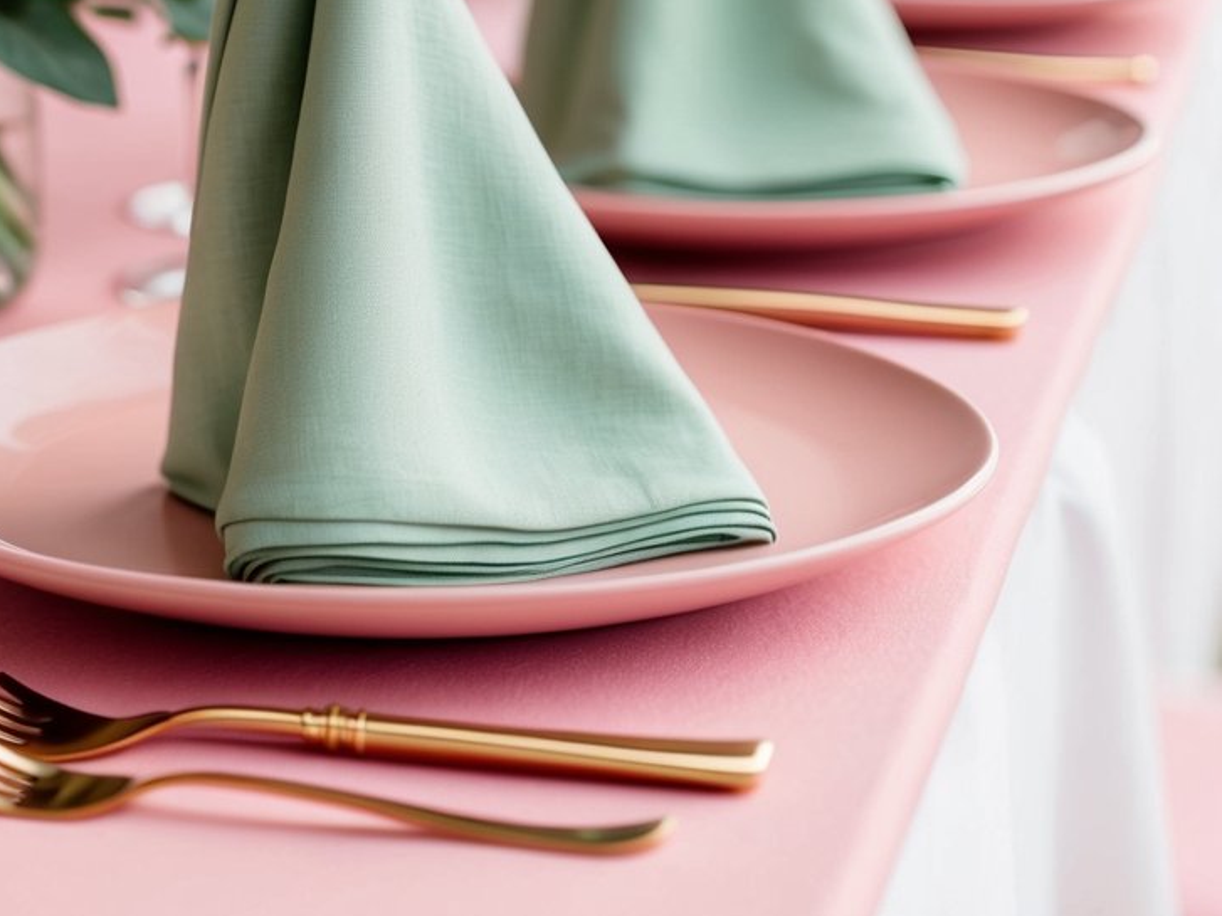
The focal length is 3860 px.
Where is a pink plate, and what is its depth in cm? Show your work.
Pixel: (1000, 180)
Edge pixels: (612, 242), (1147, 128)
Apparent size = √((1147 − 612)² + (242 − 128)²) = 547 px
Physical size ≈ 16.2 cm
Distance = focal length × physical size / apparent size = 3860 × 16.2 / 547 = 114.3 cm
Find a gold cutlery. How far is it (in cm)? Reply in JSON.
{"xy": [305, 730], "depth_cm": 83.9}
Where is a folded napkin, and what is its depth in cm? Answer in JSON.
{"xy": [404, 266], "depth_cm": 89.4}
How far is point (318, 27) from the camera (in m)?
0.907
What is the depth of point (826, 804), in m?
0.826
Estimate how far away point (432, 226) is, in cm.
90.7
